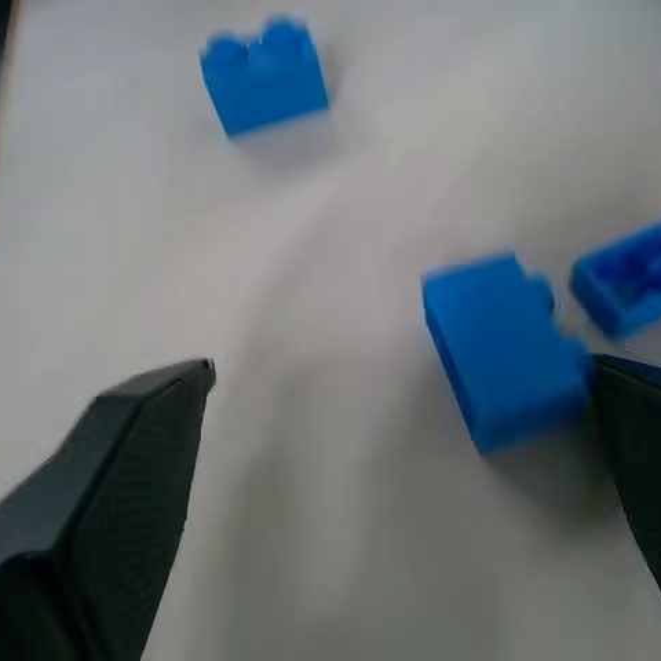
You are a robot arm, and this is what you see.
The blue brick at column 265, row 79 has a width of 1.3 inches.
The z-distance from the camera to the blue brick at column 265, row 79 is 6.1 inches.
